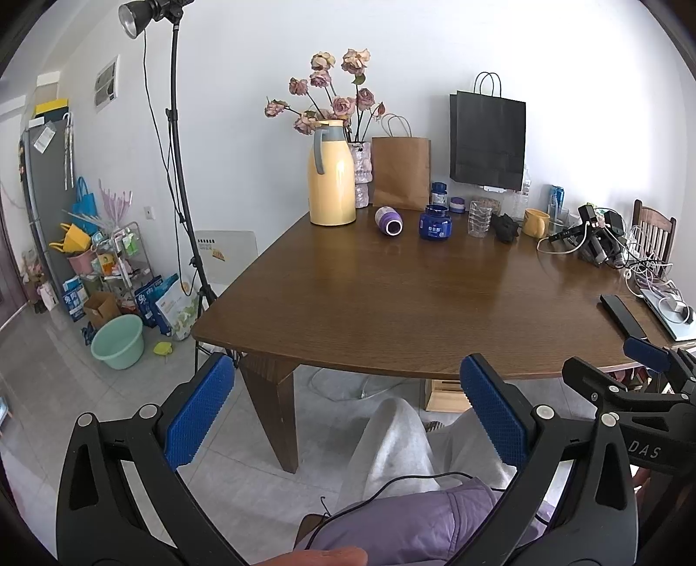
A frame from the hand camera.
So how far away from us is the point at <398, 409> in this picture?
Around 0.487 meters.
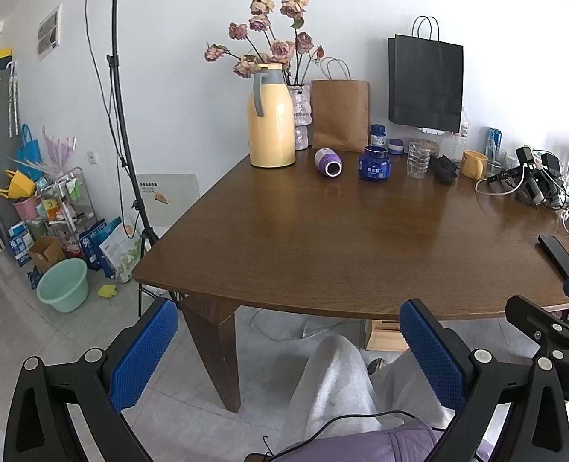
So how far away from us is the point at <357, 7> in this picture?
Around 0.667 meters.
